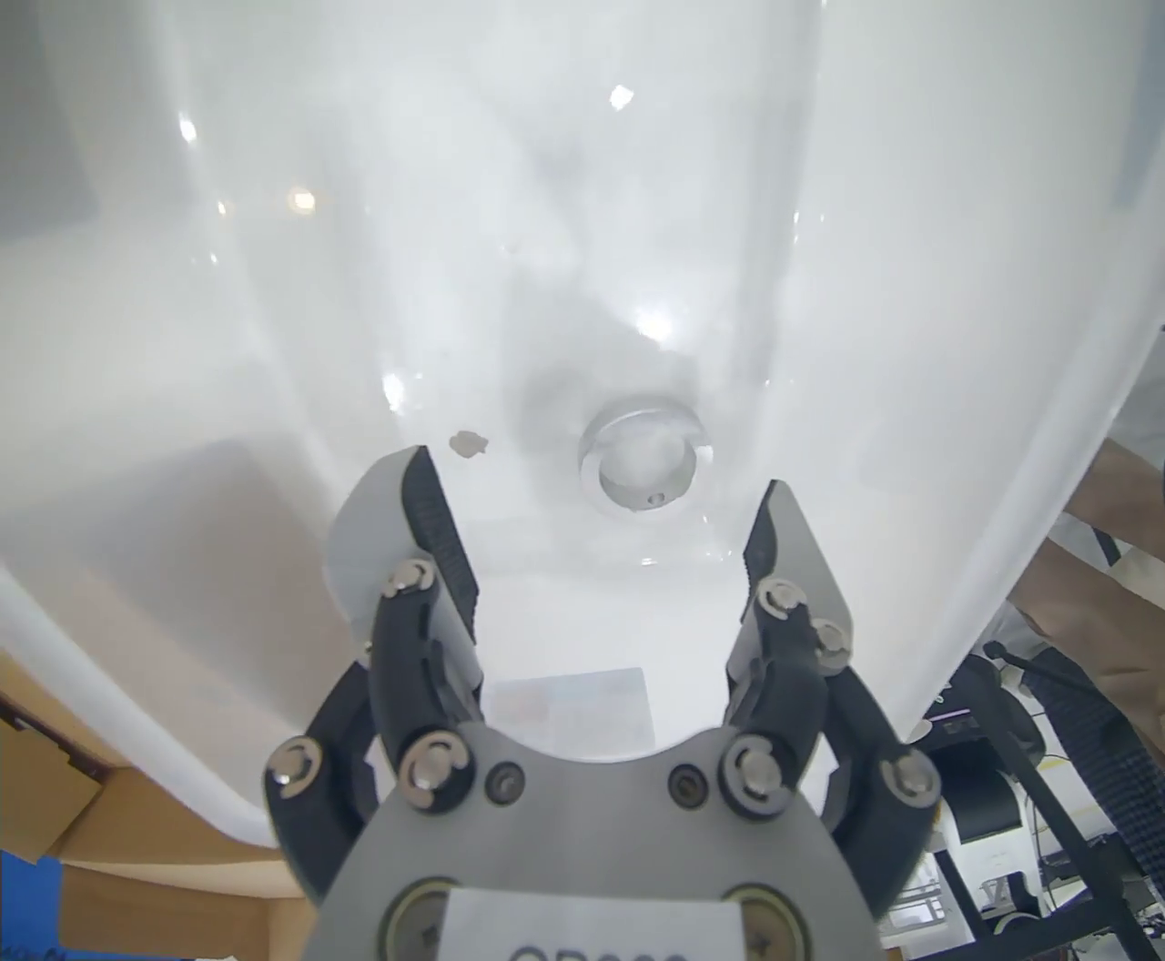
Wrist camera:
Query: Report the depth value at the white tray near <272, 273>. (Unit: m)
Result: 0.130 m
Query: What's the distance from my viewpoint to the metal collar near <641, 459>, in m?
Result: 0.179 m
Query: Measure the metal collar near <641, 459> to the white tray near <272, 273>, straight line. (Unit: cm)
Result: 14.2 cm
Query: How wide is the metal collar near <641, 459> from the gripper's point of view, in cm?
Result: 5.2 cm
